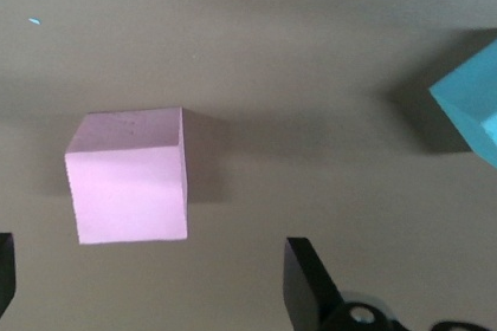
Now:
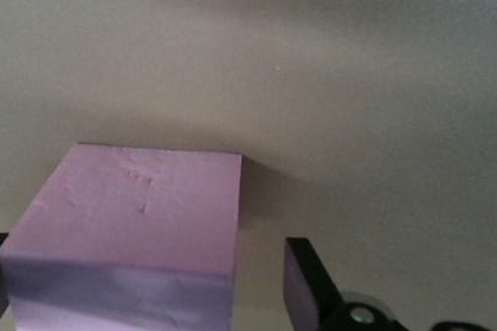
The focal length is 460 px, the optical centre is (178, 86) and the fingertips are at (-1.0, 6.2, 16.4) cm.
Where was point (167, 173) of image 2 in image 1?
[142, 119]
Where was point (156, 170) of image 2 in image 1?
[136, 118]
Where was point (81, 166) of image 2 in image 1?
[94, 122]
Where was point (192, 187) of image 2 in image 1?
[156, 122]
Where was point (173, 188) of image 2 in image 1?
[146, 123]
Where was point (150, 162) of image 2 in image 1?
[132, 116]
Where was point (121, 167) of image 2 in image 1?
[116, 119]
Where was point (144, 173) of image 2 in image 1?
[129, 120]
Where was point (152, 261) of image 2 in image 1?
[141, 146]
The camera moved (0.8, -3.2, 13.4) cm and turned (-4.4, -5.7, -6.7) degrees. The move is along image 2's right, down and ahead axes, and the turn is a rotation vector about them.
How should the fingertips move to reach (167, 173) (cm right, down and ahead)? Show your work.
Match in image 1: (142, 119)
Lens distortion: small
With the camera's turn undone = (142, 119) rotated by (4.4, 5.7, 6.7) degrees = (186, 82)
Shift in y = 82 − 173 = -91 px
Pixels from centre = 82 − 86 = -4 px
Depth = (focal length × move down − pixels from centre × move ahead) ÷ shift = (460 × (-3.2) − (-4) × 13.4) ÷ (-91) = (-1472 − (-53.6)) ÷ (-91) = -1418.4 ÷ (-91) = 15.6 cm
Right of the camera = (x − centre x) × depth ÷ focal length = (167 − 178) × 15.6 ÷ 460 = -0.4 cm
Down from the camera = (y − centre y) × depth ÷ focal length = (173 − 86) × 15.6 ÷ 460 = 3.0 cm
Offset = (right, down, depth) − fingertips = (-0.4, 3.0, 15.6) − (-1.0, 6.2, 16.4) = (0.6, -3.2, -0.8) cm
Would the fingertips close on that exact spot? no
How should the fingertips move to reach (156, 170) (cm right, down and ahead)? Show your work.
Match in image 1: (136, 118)
Lens distortion: small
With the camera's turn undone = (136, 118) rotated by (4.4, 5.7, 6.7) degrees = (180, 80)
Shift in y = 80 − 170 = -90 px
Pixels from centre = 80 − 86 = -6 px
Depth = (focal length × move down − pixels from centre × move ahead) ÷ shift = (460 × (-3.2) − (-6) × 13.4) ÷ (-90) = (-1472 − (-80.4)) ÷ (-90) = -1391.6 ÷ (-90) = 15.5 cm
Right of the camera = (x − centre x) × depth ÷ focal length = (156 − 178) × 15.5 ÷ 460 = -0.7 cm
Down from the camera = (y − centre y) × depth ÷ focal length = (170 − 86) × 15.5 ÷ 460 = 2.8 cm
Offset = (right, down, depth) − fingertips = (-0.7, 2.8, 15.5) − (-1.0, 6.2, 16.4) = (0.3, -3.4, -0.9) cm
Would the fingertips close on that exact spot? no
